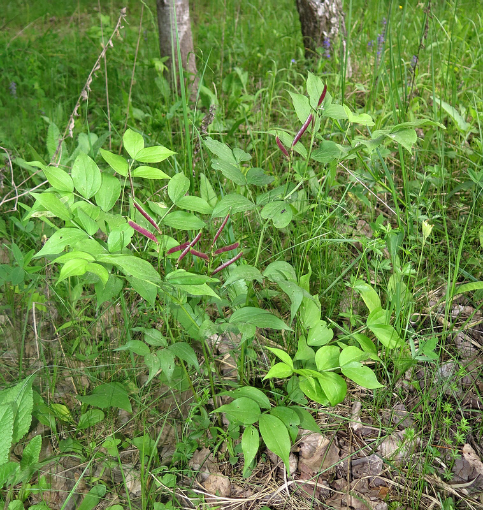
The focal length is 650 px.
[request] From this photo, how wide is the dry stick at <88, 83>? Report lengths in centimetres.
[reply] 0.6
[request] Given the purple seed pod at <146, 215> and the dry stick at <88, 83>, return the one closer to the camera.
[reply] purple seed pod
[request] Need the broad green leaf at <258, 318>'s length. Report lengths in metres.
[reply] 0.063
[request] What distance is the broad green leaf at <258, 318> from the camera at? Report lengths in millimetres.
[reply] 680
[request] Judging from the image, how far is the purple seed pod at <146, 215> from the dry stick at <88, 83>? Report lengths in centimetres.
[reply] 25.2
